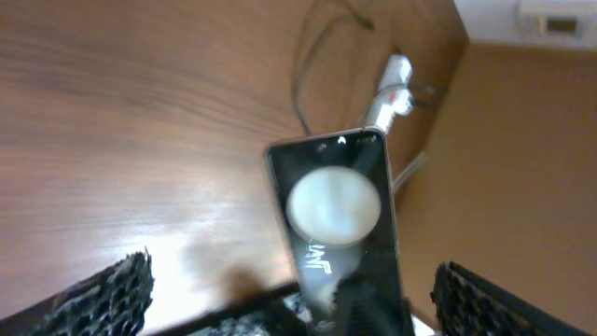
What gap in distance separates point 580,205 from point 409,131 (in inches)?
17.10

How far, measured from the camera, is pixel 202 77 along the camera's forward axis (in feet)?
1.092

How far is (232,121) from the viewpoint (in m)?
0.384

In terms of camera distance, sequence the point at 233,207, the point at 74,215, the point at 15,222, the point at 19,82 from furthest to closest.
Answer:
the point at 233,207, the point at 74,215, the point at 15,222, the point at 19,82

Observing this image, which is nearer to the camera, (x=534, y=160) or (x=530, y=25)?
(x=530, y=25)

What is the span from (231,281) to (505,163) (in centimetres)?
77.6

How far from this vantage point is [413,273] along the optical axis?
0.961 meters

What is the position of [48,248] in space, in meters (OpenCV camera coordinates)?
(-0.237, 0.075, 0.284)

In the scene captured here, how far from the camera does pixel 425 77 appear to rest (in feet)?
2.522

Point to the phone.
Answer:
(338, 234)

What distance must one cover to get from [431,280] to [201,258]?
765mm

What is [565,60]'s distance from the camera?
74.6 cm

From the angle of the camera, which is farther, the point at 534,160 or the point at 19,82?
the point at 534,160

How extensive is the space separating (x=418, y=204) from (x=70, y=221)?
91.0 cm

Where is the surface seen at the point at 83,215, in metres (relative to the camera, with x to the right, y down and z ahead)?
(-0.212, 0.045, 0.295)

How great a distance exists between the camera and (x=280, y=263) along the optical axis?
594 millimetres

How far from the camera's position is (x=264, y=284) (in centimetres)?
58.1

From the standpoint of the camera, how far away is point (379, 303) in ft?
0.724
